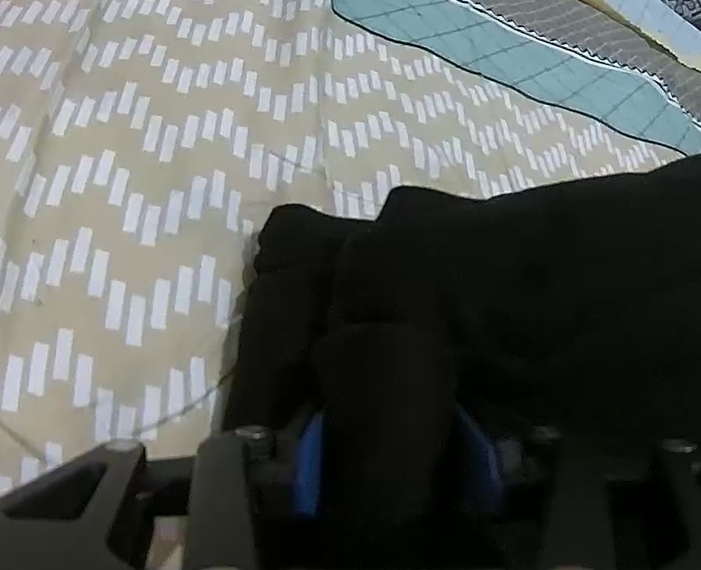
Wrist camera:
Figure out whether pixel (574, 110) or pixel (271, 19) is nearer the camera.
I'd say pixel (271, 19).
Estimate the extra distance from the camera to pixel (31, 90) compared with pixel (367, 499).
2.7 in more distance.
How far away from the viewer does pixel (219, 22) sit?
9.5 in.
Compare pixel (87, 511) with pixel (283, 93): which one is closer to the camera?
The nearer one is pixel (87, 511).
